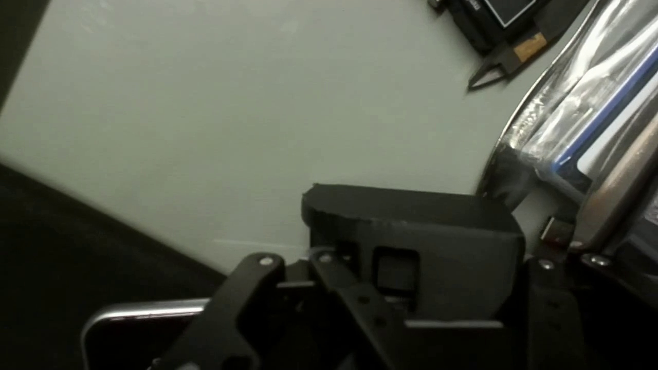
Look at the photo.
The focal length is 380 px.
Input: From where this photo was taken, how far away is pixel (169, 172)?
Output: It's roughly 17.6 cm from the lens.
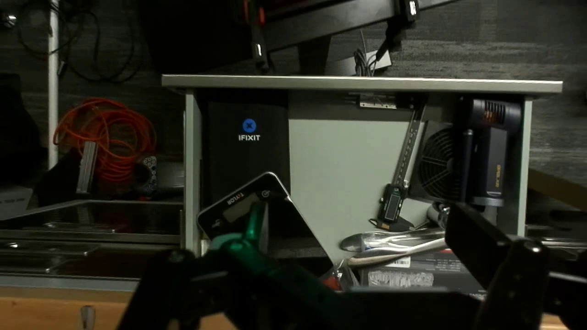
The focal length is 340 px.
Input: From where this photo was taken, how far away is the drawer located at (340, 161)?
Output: It's roughly 56.3 cm from the lens.
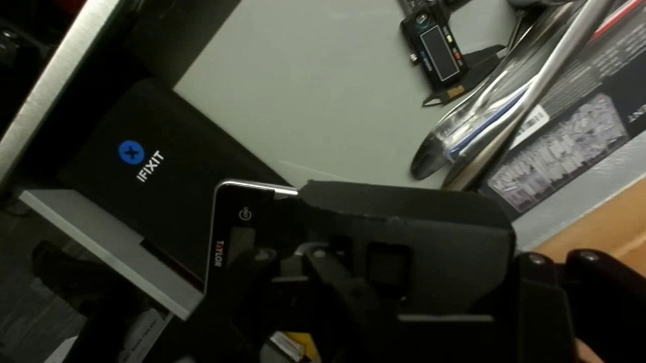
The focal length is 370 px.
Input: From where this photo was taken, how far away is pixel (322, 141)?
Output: It's roughly 33.9 cm from the lens.
